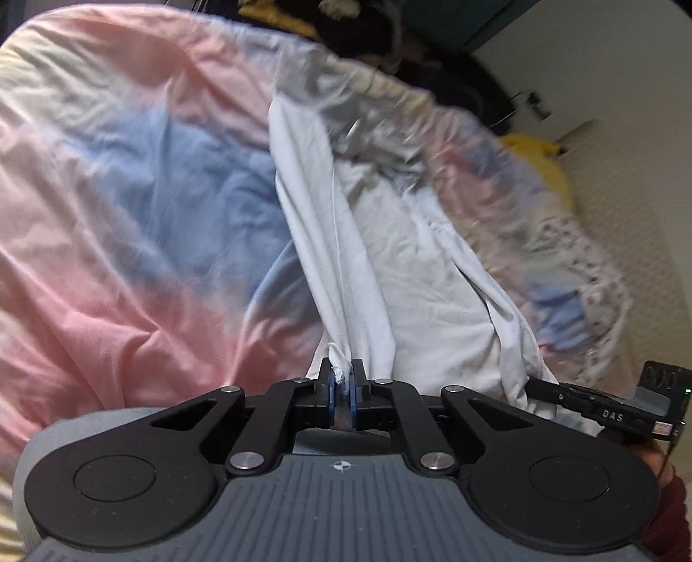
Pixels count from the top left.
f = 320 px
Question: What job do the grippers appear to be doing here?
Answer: They appear to be handling a white garment on a bed, perhaps to fold it or lay it flat.

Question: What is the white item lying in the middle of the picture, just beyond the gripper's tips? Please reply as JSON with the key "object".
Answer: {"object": "white garment"}

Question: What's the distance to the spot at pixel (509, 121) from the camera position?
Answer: 147.9 centimeters.

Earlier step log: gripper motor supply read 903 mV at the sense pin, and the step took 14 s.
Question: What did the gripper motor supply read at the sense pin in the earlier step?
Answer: 903 mV

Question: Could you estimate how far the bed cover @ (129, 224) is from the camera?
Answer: 24.9 centimeters.

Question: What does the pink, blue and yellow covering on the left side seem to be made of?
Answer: It seems to be made of soft, wrinkled fabric.

